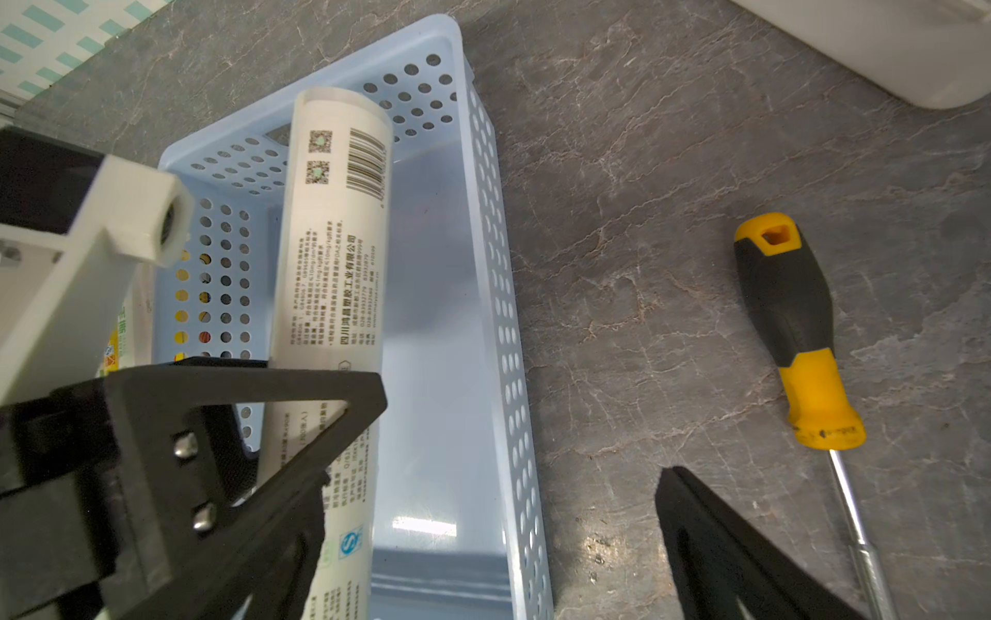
Input: If the robot pushed the yellow-and-black screwdriver seen at (789, 322) sideways toward the roll seen at (334, 242), would it push to the left or right, as seen by the camera?
Output: left
Input: If you pull the yellow-and-black screwdriver seen at (789, 322) toward the centre of the photo, on which side of it are you, left or right?
Output: left
